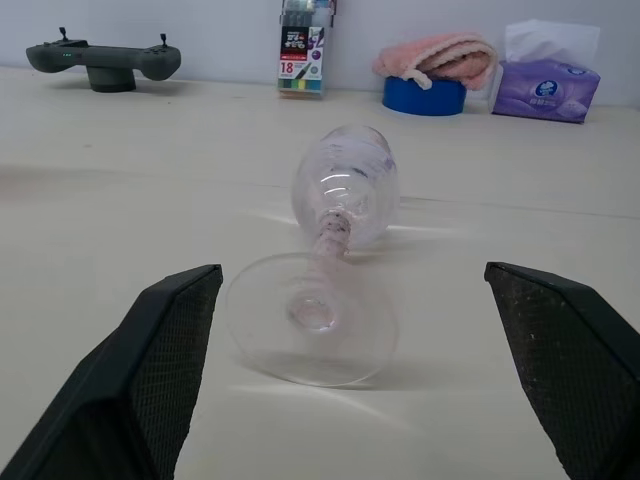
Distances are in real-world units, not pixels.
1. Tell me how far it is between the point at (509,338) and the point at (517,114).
54.9cm.
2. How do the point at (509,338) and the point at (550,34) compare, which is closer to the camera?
The point at (509,338).
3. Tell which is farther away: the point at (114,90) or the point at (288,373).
The point at (114,90).
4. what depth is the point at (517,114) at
54.5cm.
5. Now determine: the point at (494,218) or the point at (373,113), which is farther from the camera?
The point at (373,113).
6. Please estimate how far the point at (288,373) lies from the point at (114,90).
57.2cm.
